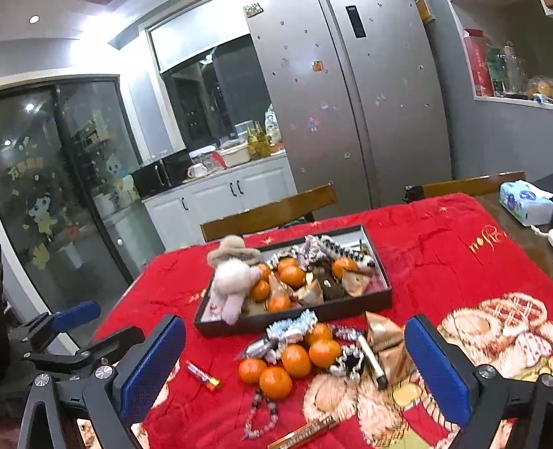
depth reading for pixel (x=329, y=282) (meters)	0.385
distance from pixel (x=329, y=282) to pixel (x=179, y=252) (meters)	0.526
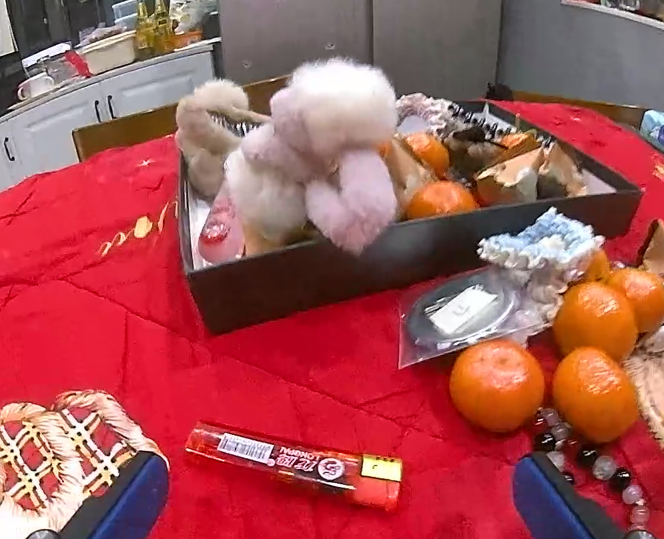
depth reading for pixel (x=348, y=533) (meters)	0.115
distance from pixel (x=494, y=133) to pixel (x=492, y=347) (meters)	0.241
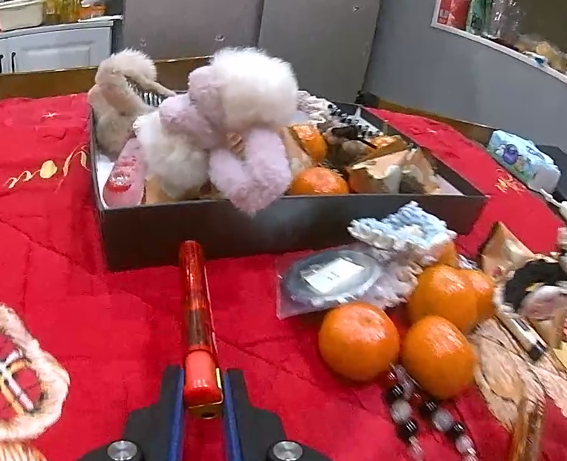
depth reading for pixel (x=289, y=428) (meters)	0.137
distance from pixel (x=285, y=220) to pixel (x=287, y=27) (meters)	1.171
